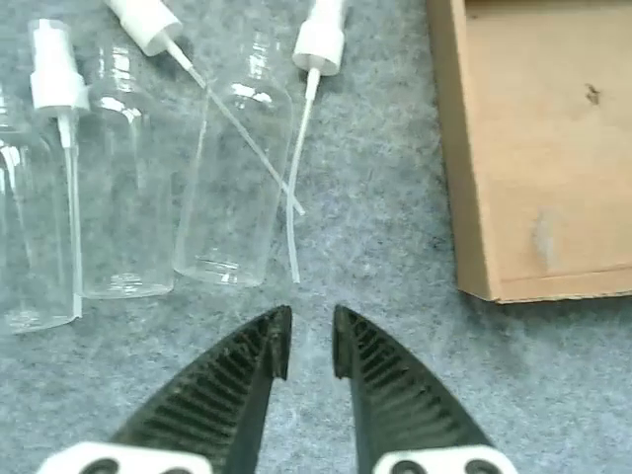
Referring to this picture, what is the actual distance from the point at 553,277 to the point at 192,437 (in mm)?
202

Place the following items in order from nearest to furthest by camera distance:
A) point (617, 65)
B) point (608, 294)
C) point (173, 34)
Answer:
point (608, 294) → point (173, 34) → point (617, 65)

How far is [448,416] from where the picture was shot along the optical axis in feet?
0.293

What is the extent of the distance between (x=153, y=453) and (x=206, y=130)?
176mm

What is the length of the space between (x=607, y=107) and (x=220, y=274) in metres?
0.218

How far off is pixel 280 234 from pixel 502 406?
144 millimetres

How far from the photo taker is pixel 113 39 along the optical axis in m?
0.221

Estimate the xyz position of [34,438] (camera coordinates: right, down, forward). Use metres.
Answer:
(-0.147, 0.101, 0.222)

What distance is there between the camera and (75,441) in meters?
0.223

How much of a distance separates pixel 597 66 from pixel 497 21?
0.190 feet

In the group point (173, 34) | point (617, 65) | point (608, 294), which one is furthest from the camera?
point (617, 65)

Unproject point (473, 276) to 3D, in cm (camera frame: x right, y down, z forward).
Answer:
(6.7, 1.8, 20.4)

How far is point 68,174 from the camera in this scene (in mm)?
220

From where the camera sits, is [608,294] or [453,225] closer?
[608,294]

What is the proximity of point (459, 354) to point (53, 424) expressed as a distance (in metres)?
0.208

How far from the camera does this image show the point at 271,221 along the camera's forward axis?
225 mm

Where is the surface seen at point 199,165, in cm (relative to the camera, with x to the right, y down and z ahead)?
(-6.4, -3.6, 22.3)

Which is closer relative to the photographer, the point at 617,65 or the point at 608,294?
the point at 608,294

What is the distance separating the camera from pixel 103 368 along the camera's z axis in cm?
22.3

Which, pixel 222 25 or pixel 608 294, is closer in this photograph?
pixel 608 294

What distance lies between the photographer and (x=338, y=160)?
0.227 m

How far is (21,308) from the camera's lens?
0.721ft

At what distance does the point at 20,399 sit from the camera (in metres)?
0.221
